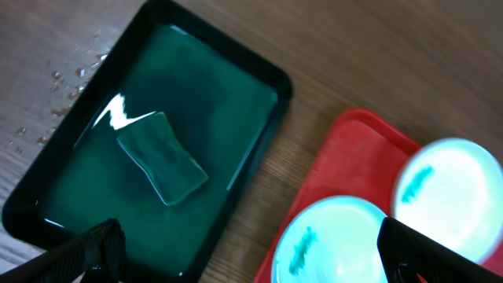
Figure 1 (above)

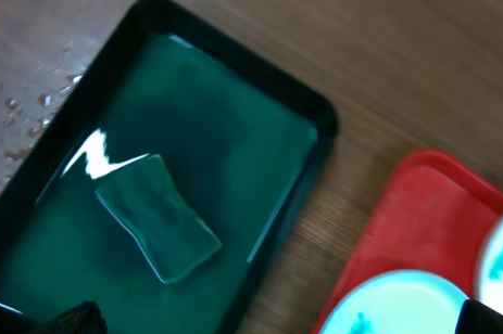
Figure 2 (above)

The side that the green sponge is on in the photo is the left.
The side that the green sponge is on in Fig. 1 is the left.
